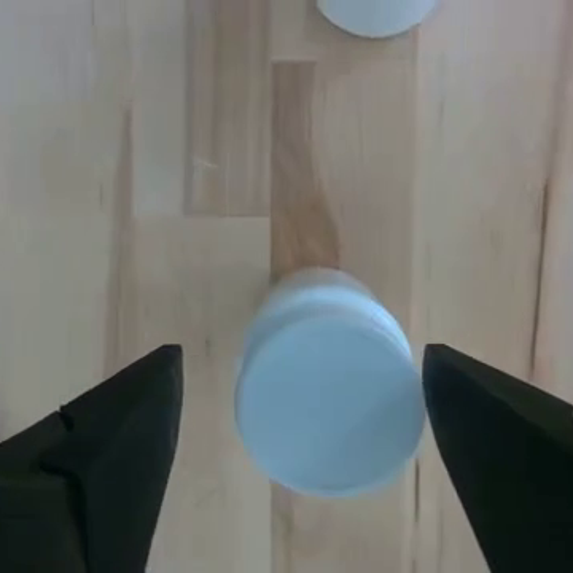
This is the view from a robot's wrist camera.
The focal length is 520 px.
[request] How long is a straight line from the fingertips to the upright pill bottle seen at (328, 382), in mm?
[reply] 9 mm.
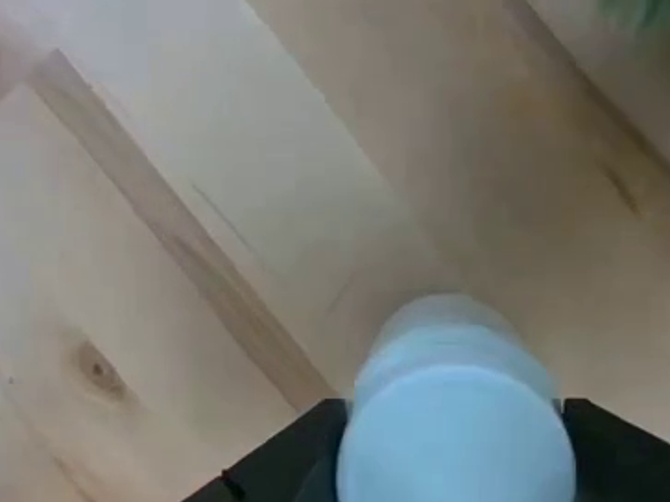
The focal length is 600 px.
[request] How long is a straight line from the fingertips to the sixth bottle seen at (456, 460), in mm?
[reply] 16 mm.
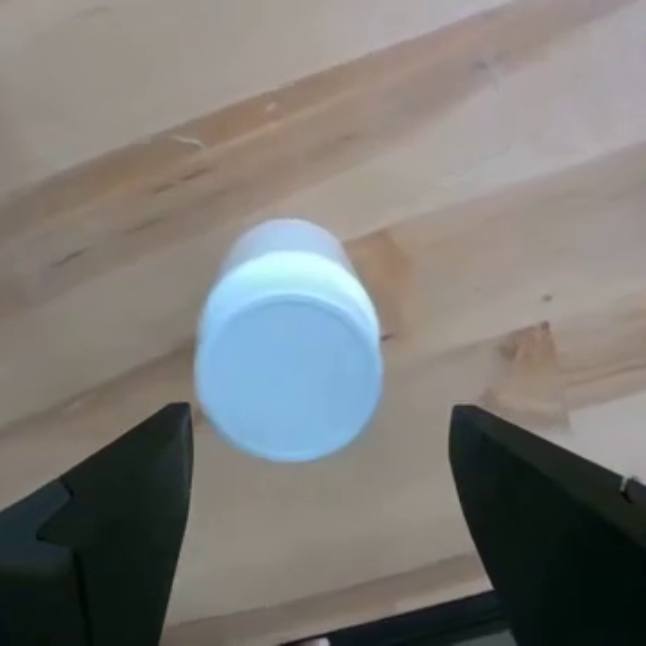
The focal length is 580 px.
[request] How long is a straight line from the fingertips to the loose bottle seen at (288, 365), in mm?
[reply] 15 mm.
